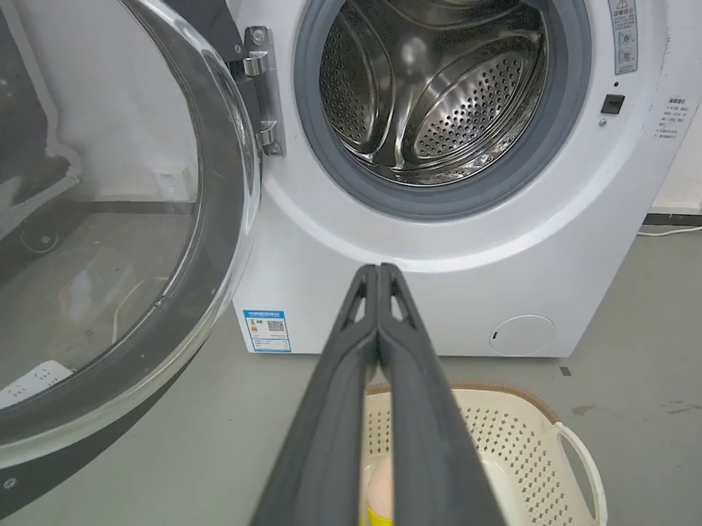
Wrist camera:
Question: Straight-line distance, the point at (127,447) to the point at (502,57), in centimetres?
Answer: 95.3

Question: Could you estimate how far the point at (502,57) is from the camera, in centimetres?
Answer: 66.0

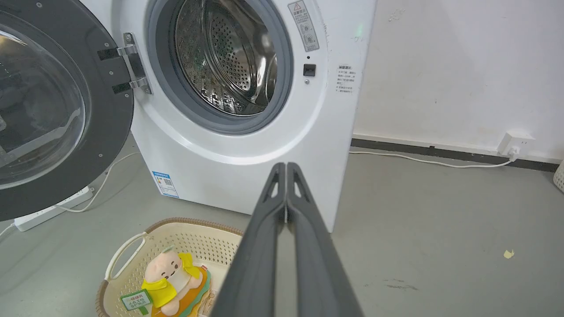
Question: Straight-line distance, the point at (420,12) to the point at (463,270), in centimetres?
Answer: 80.0

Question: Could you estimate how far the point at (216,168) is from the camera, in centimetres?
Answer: 60.8

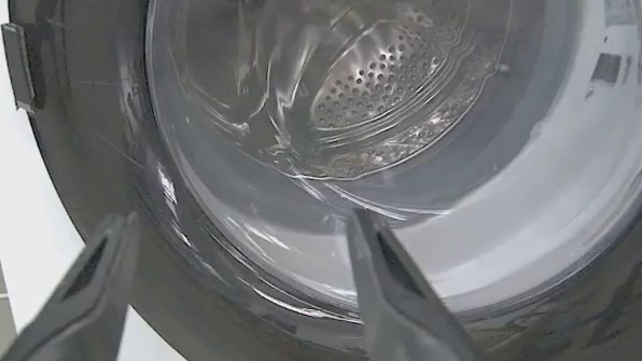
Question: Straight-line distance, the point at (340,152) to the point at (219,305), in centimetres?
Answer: 17.2

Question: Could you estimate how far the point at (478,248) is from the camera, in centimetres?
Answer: 49.7

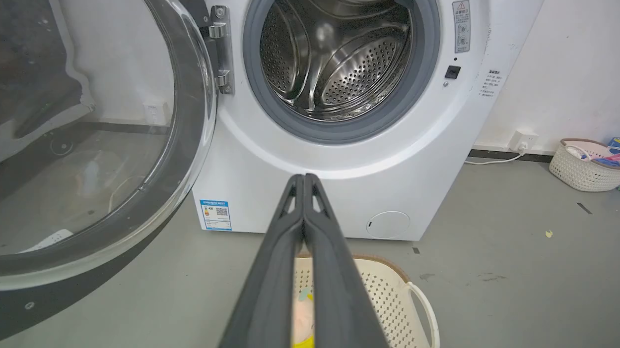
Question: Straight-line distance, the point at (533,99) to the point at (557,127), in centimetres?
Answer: 22.6

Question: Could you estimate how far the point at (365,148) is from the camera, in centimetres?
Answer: 52.2

